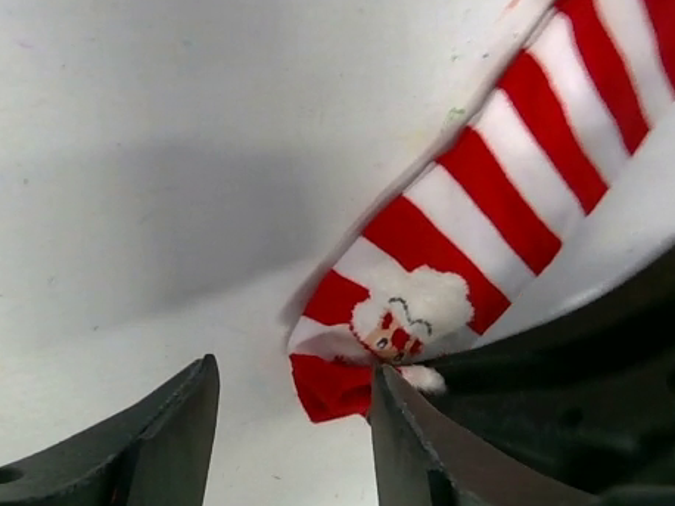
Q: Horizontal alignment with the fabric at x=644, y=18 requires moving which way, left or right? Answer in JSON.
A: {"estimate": "right"}
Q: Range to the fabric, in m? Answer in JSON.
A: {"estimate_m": 0.207}
